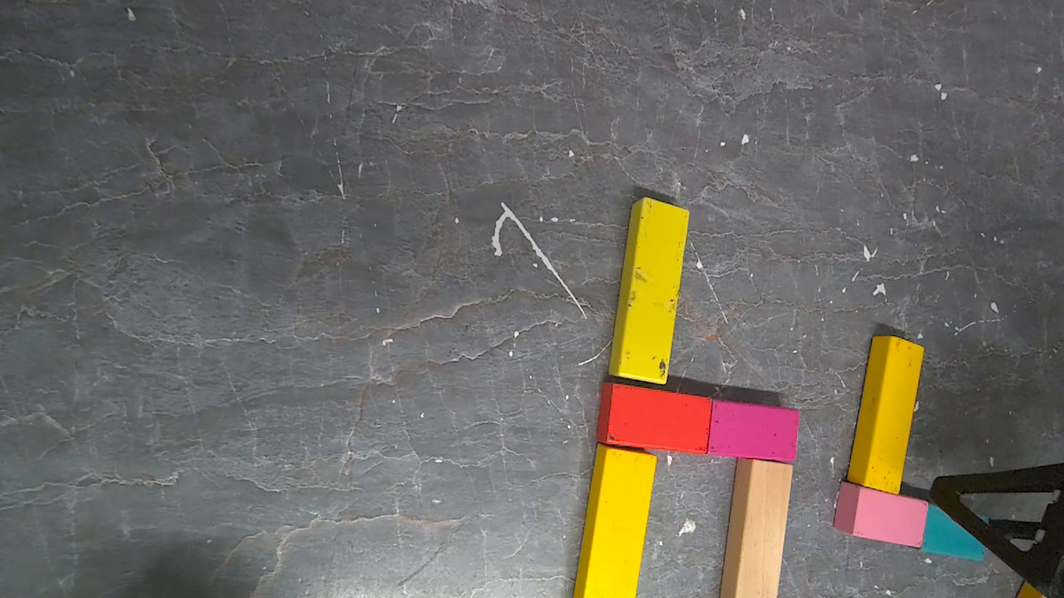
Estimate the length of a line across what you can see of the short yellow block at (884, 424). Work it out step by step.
Real size: about 9.0 cm
Edge pixels: (873, 488), (900, 338)
Size in pixels = sqrt((900 - 873)^2 + (488 - 338)^2) = 152 px
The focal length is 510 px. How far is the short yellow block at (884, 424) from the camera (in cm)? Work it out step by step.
Distance = focal length * real size / size in pixels = 510 * 9.0 / 152 = 30.2 cm
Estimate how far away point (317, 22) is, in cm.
22.8
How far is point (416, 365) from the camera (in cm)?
24.2
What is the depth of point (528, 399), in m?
0.259
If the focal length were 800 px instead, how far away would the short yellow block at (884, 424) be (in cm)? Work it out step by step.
Distance = focal length * real size / size in pixels = 800 * 9.0 / 152 = 47.4 cm
